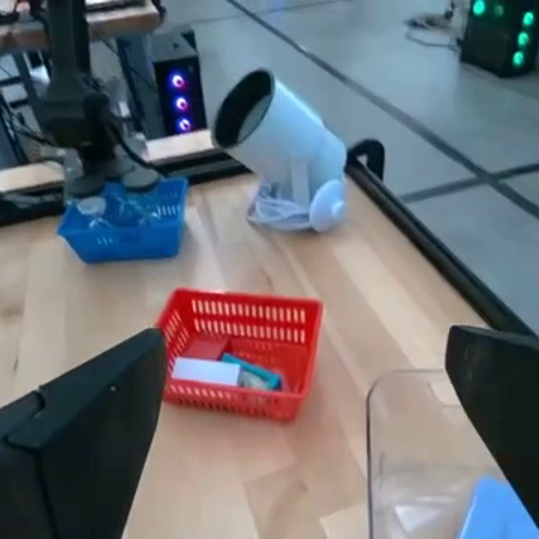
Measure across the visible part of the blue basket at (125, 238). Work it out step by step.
Actual span ≈ 15.7 cm
Opposite edges: (58, 226), (184, 217)
Span in the image = √((184 - 58)² + (226 - 217)²) = 126 px
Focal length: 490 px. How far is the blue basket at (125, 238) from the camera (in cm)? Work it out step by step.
Distance from the camera = focal length · actual span / span in the image = 490 · 15.7 / 126 = 61.1 cm
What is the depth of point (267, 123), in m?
0.543
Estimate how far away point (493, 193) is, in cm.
223.7
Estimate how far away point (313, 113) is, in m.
0.597
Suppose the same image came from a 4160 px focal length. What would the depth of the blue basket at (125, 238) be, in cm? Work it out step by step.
Distance from the camera = focal length · actual span / span in the image = 4160 · 15.7 / 126 = 518.3 cm
